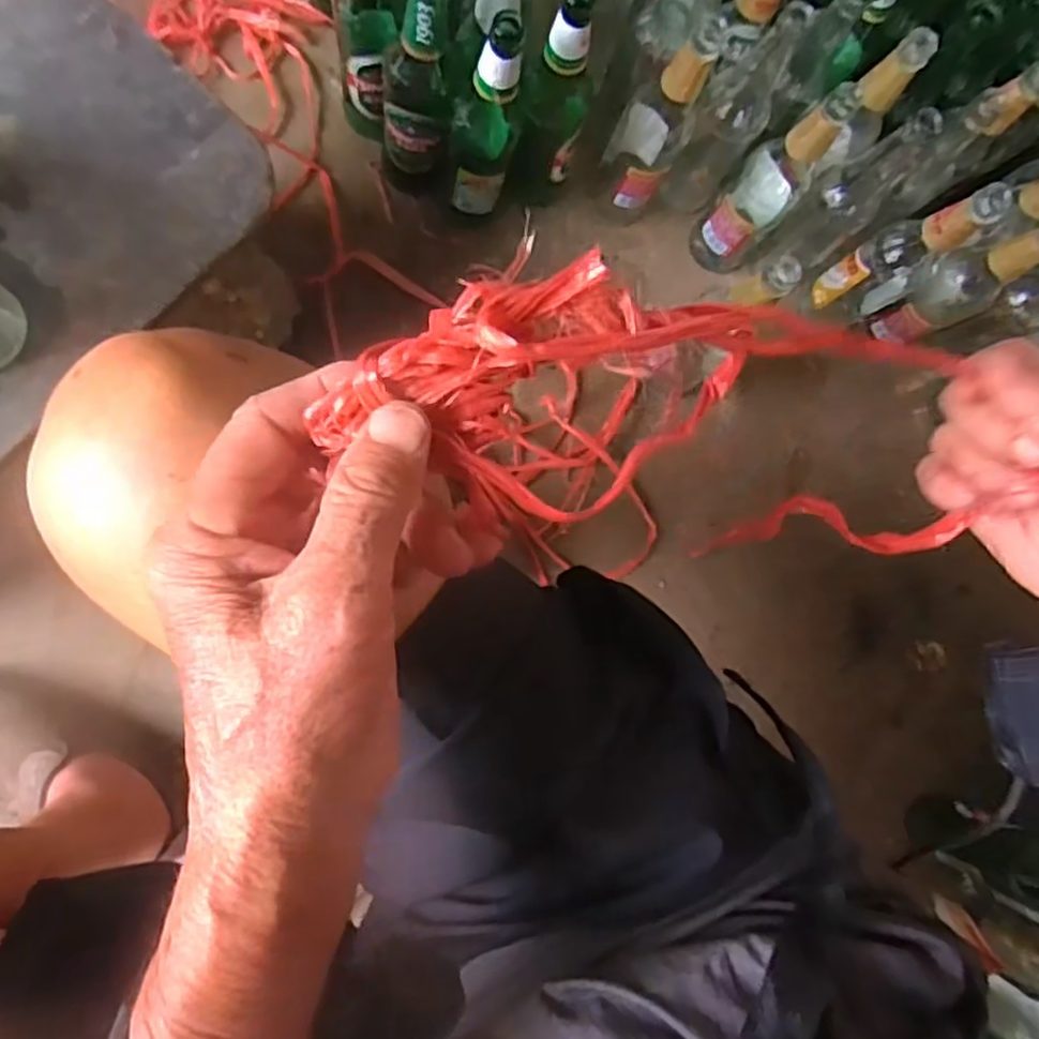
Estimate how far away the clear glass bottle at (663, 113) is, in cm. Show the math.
Edges: (716, 8), (620, 219)
Actual size ≈ 22.3 cm
Size in the image = √((716 - 620)² + (219 - 8)²) = 232 px
Focal length ≈ 730 px
Depth = focal length · actual size / size in the image = 730 · 22.3 / 232 = 70.2 cm
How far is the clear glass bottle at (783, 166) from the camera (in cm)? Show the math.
Edges: (846, 83), (703, 268)
Actual size ≈ 23.2 cm
Size in the image = √((846 - 703)² + (268 - 83)²) = 234 px
Depth = focal length · actual size / size in the image = 730 · 23.2 / 234 = 72.4 cm
